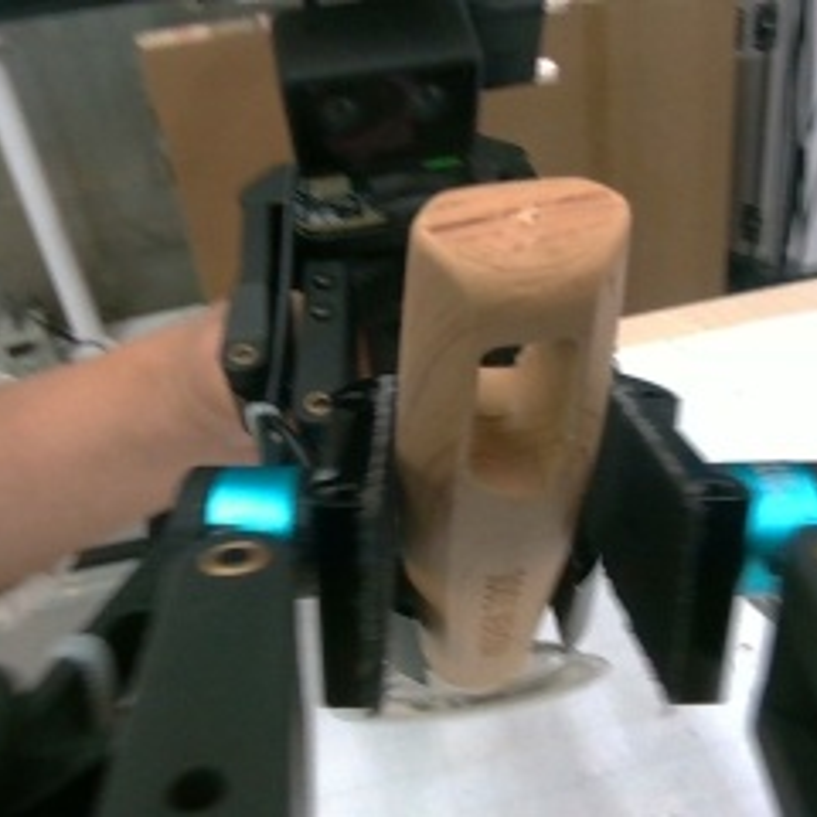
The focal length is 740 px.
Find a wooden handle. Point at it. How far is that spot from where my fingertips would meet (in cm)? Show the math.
Where the fingertips would meet: at (476, 450), depth: about 11.2 cm
Wooden handle: at (515, 243), depth: about 7.1 cm
Forward = object depth - fingertip depth = 7.1 - 11.2 = -4.1 cm
Right of the fingertips: about 0.0 cm
Down from the fingertips: about -2.2 cm
Total distance = sqrt(forward^2 + right^2 + down^2) = sqrt((-4.1)^2 + 0.0^2 + (-2.2)^2) = 4.7 cm
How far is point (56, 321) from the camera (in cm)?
240.1
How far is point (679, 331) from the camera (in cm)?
62.9
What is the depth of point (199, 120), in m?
1.647
